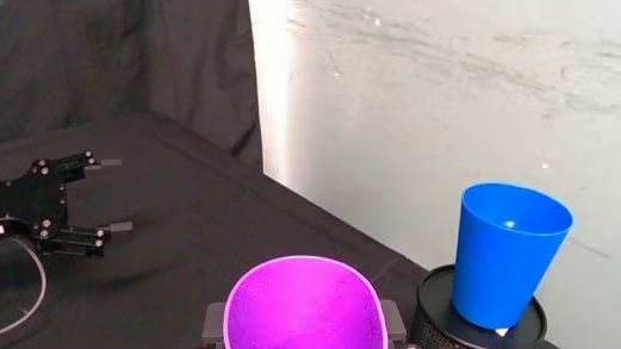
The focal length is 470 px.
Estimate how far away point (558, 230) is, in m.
0.282
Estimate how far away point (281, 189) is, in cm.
65.1
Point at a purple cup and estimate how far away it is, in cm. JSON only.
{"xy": [304, 319], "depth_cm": 17.0}
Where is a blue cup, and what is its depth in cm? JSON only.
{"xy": [521, 248], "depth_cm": 26.7}
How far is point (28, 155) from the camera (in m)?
0.738
